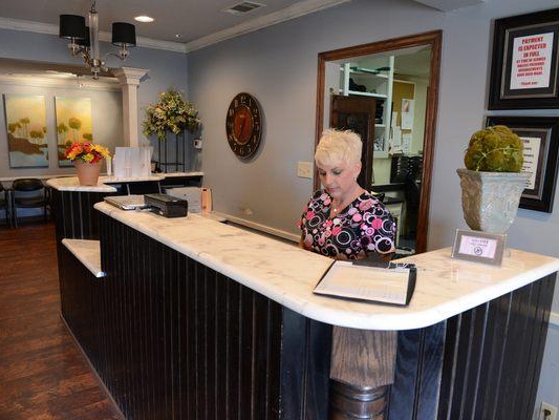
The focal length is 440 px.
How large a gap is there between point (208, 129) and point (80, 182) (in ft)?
6.56

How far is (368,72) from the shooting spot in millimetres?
4618

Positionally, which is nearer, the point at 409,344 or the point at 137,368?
the point at 409,344

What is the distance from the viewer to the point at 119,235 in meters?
2.22

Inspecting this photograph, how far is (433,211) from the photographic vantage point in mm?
2669

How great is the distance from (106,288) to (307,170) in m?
1.84

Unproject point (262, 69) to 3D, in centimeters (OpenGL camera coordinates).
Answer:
(-15, 129, -408)

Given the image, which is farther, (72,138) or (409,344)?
(72,138)

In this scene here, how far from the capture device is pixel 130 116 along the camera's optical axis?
5.15 metres

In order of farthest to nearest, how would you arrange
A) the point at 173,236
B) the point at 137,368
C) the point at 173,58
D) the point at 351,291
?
the point at 173,58
the point at 137,368
the point at 173,236
the point at 351,291

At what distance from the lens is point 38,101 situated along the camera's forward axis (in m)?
7.69

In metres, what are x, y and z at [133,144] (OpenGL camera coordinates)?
(-1.73, 0.78, -5.26)

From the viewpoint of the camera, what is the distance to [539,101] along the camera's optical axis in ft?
6.93

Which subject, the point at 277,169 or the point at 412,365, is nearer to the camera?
the point at 412,365

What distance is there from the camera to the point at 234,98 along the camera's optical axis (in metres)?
4.52

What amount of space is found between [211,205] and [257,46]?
1.88 m

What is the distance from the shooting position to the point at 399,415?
1192 mm

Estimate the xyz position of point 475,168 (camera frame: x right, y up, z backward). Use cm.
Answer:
(61, 13, -139)

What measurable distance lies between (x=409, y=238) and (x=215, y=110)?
2951 mm

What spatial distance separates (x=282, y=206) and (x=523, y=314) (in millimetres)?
2690

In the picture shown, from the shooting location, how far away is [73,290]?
316cm

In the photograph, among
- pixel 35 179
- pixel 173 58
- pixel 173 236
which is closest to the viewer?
pixel 173 236

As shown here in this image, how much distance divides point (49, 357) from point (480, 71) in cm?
324
